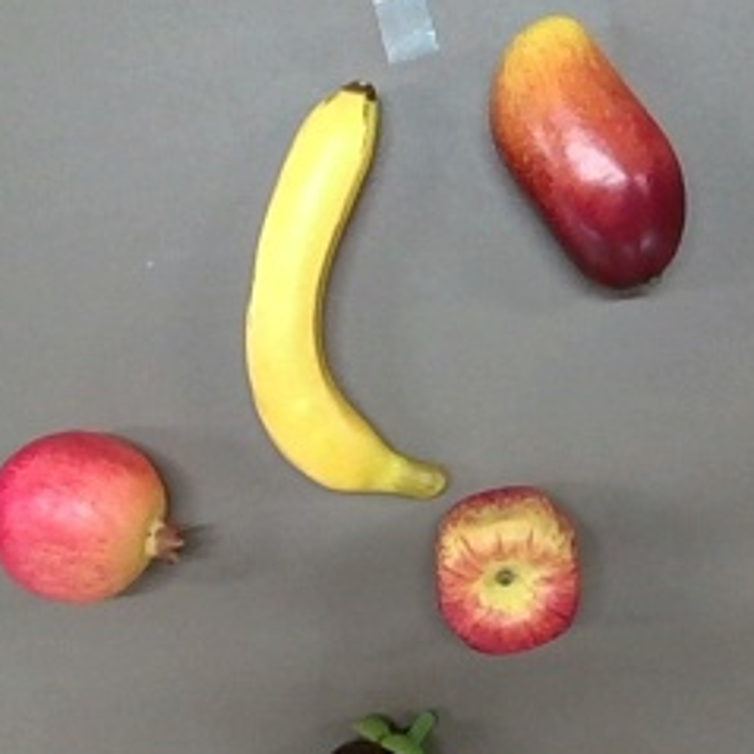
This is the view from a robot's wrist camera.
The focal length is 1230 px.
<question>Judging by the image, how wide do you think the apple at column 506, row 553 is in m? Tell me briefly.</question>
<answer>It's about 0.062 m across.</answer>
